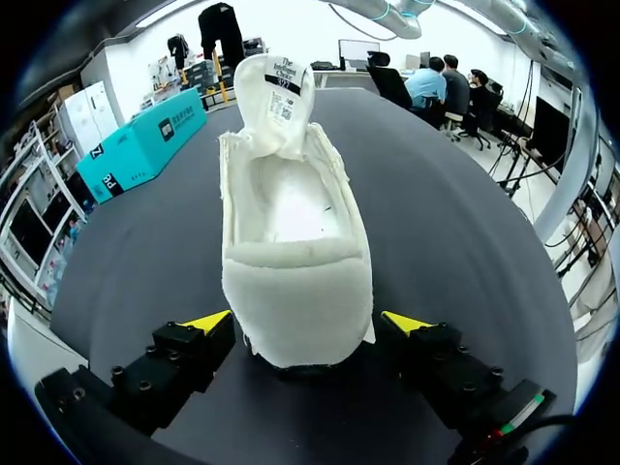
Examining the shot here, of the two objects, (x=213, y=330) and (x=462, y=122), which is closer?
(x=213, y=330)

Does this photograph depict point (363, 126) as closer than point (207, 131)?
Yes

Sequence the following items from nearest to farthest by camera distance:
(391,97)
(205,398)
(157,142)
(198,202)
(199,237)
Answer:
(205,398), (199,237), (198,202), (157,142), (391,97)

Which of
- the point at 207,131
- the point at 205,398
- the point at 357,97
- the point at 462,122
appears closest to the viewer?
the point at 205,398

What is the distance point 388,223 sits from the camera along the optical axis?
0.675ft

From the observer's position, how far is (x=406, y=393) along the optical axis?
0.103 m

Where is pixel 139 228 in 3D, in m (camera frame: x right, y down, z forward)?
(-0.275, -0.015, 0.251)

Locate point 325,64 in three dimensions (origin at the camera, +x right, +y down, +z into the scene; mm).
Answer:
(237, -2302, 1994)

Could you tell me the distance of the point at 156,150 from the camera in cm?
35.2

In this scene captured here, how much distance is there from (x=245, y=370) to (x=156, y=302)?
126mm

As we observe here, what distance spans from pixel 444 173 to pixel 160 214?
45.4cm

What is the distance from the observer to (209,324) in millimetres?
82

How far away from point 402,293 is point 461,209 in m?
0.154

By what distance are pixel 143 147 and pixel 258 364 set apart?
1.529 ft

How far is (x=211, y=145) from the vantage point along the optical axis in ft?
1.355

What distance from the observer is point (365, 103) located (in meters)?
0.541

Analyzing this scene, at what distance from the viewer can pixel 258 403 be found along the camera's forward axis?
110 millimetres

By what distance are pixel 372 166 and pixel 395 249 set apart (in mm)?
150

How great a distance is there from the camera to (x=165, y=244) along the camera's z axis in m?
0.220

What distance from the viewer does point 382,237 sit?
195 millimetres

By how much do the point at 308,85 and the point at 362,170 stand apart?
18.3cm

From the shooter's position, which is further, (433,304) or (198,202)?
(198,202)

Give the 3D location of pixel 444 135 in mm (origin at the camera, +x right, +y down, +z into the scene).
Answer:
(325, -245, 365)
